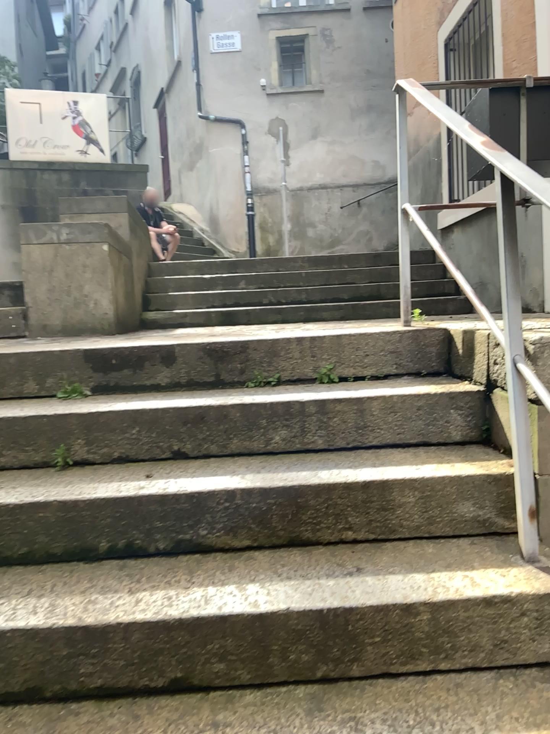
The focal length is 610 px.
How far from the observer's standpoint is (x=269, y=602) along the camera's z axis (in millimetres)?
1304

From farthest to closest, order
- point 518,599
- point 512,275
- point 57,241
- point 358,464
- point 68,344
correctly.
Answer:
point 57,241
point 68,344
point 358,464
point 512,275
point 518,599

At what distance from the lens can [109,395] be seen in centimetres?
206

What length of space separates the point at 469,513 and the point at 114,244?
2843 mm

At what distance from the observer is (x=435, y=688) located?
49.2 inches

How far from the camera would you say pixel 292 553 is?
1529mm

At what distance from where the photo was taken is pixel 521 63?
3.92 metres

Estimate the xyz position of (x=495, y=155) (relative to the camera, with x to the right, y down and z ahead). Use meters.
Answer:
(0.52, -0.48, 1.44)

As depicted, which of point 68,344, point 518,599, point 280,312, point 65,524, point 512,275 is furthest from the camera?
point 280,312

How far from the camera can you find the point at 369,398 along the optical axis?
6.21 feet

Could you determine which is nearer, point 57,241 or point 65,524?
point 65,524

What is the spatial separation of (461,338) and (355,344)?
0.38m

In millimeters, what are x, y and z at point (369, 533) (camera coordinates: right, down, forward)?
(248, 452, 1585)

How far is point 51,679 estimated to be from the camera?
1.28m

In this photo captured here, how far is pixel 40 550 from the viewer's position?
5.18ft

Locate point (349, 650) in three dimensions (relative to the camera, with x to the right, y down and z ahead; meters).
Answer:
(0.16, 0.62, 1.29)

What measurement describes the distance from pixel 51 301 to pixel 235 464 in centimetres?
233

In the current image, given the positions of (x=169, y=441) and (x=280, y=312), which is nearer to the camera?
(x=169, y=441)

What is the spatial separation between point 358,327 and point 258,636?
1.26 meters

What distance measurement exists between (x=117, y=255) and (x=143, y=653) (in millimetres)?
2801

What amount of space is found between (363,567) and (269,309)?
355 cm

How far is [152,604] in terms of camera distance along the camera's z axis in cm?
131
